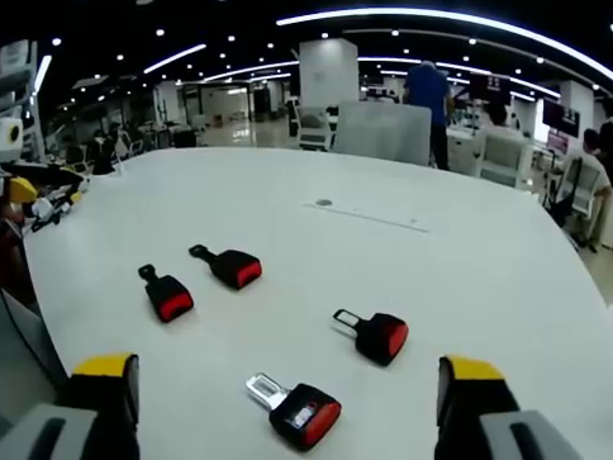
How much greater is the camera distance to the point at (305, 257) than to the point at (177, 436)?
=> roughly 26.6 centimeters
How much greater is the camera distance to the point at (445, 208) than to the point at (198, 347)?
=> roughly 36.6 centimeters
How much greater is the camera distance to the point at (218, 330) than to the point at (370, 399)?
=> roughly 7.6 centimeters
